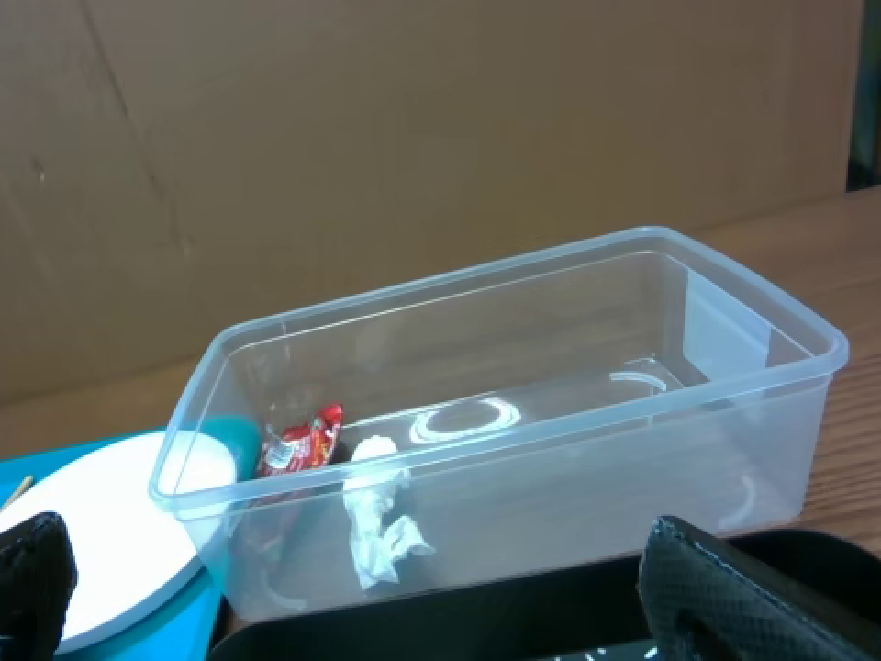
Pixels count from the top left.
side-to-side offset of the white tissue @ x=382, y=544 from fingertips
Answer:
13 mm right
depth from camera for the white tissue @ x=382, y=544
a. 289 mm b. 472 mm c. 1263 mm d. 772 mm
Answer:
a
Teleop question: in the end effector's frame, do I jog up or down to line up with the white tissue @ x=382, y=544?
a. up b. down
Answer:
b
